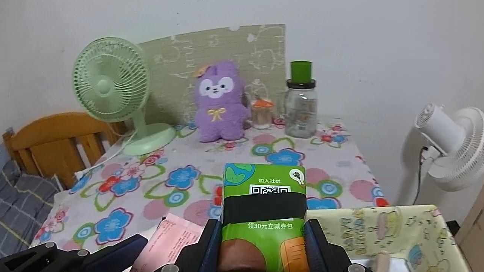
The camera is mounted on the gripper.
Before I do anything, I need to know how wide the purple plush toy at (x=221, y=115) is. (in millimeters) about 120 millimeters
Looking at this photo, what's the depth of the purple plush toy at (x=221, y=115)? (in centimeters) about 56.1 centimeters
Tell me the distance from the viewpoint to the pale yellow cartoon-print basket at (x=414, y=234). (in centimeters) about 23.5 centimeters
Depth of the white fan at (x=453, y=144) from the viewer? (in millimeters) about 514 millimeters
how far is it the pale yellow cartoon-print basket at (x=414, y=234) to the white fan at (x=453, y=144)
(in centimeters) about 49.4 centimeters
